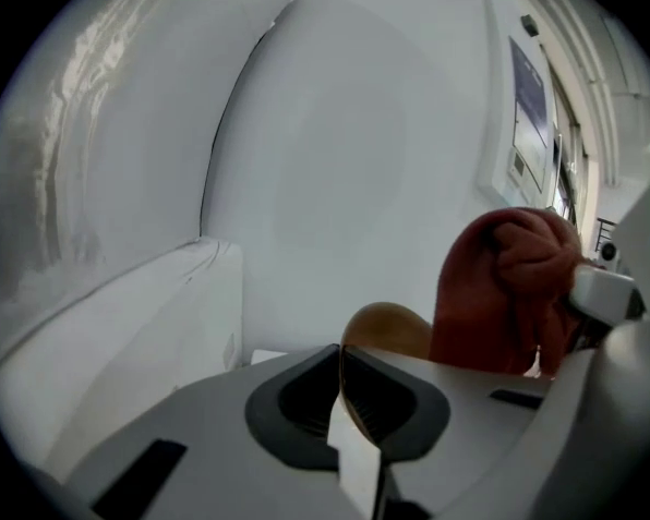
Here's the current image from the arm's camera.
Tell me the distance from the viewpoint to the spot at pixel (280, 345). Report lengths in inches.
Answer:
The camera sees the spot at pixel (280, 345) at a depth of 15.4in.
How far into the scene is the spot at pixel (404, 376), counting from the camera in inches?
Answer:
The z-distance from the camera to the spot at pixel (404, 376) is 2.4in.
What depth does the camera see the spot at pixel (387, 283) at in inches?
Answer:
The scene depth at the spot at pixel (387, 283) is 14.7in.
